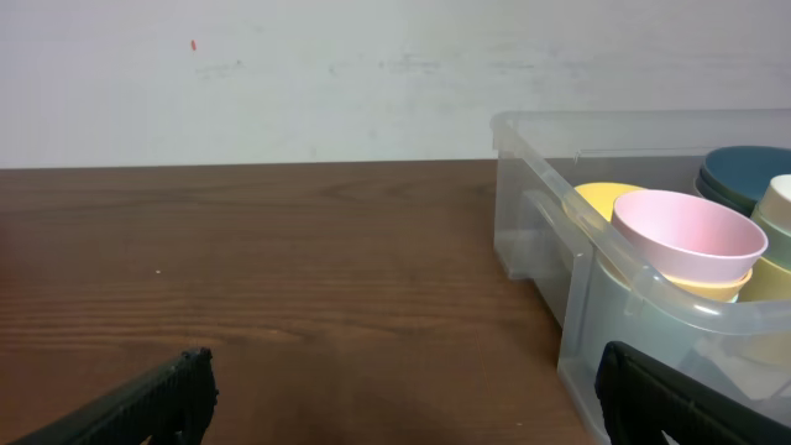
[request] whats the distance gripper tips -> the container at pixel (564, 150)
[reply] It measures 36.4 cm.
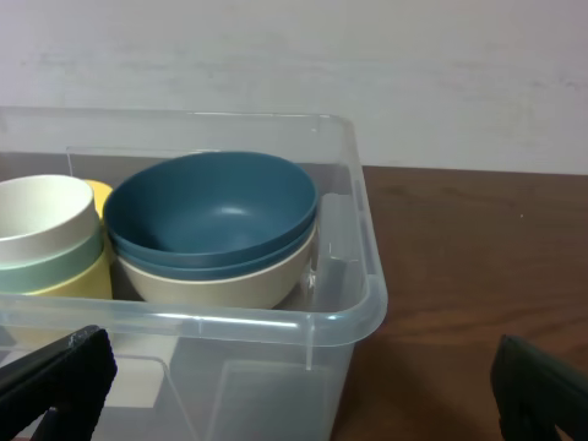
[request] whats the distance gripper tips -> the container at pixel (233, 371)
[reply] It measures 9.8 cm.
